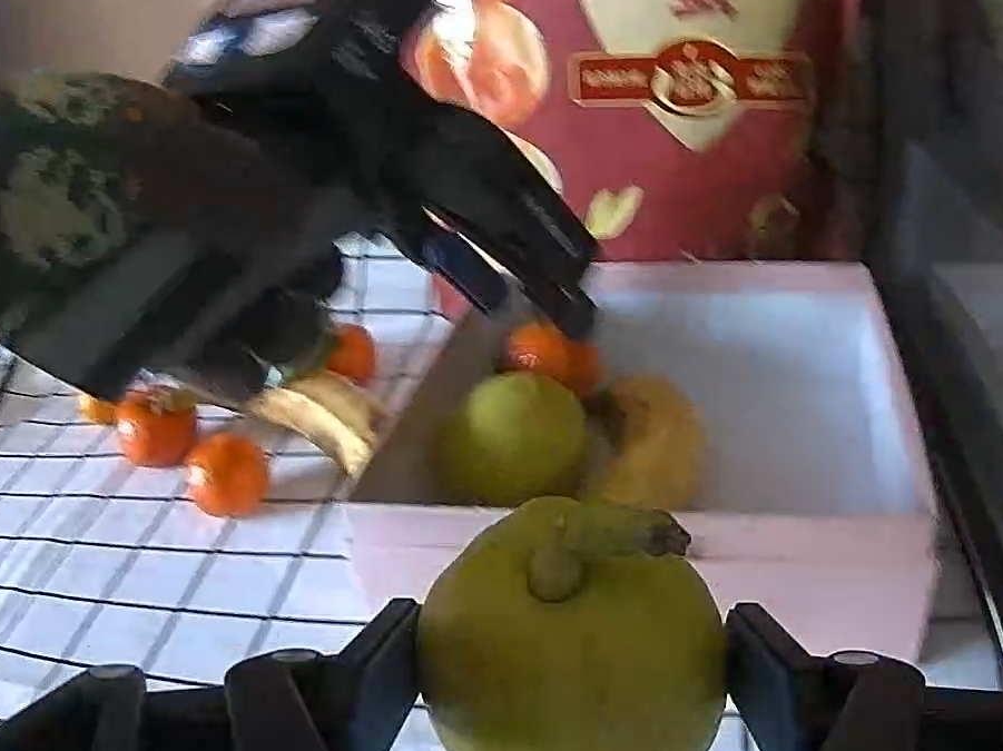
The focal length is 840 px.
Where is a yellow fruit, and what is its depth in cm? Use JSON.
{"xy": [571, 642], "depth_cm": 11.0}
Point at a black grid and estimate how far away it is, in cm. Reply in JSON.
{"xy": [64, 556], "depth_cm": 36.7}
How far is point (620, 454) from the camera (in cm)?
33.9
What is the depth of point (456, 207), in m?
0.256
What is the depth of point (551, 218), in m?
0.274
